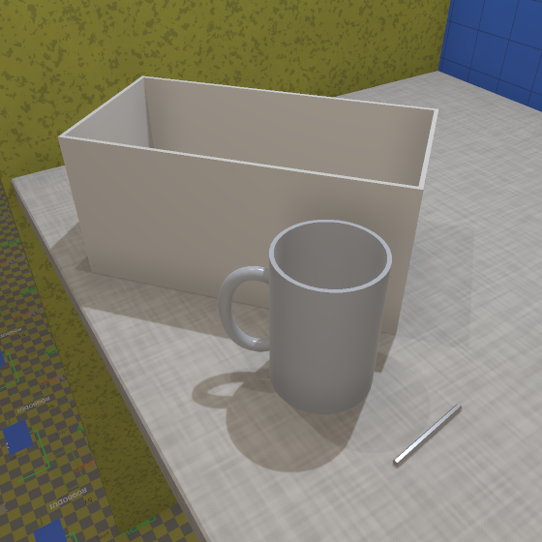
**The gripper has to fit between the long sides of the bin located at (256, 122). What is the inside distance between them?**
13.8 centimeters

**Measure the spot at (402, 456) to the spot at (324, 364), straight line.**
7.9 centimeters

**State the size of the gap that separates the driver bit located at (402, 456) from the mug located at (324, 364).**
4.7 centimeters

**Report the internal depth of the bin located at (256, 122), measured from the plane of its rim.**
13.3 centimeters

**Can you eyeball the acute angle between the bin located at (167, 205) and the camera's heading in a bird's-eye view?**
73°

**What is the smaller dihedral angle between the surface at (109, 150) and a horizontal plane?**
90°

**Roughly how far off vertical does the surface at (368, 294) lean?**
0°

